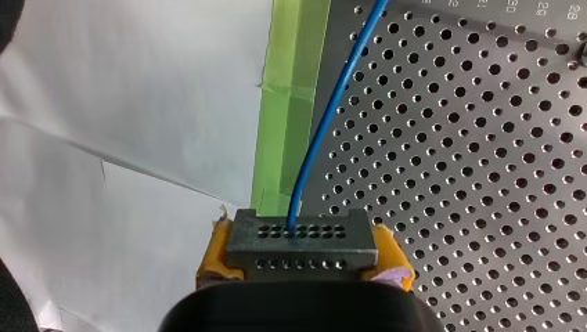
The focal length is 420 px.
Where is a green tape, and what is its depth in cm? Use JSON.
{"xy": [301, 17], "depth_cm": 35.3}
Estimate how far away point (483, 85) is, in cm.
31.9
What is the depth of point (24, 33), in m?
0.47
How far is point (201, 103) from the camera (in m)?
0.41
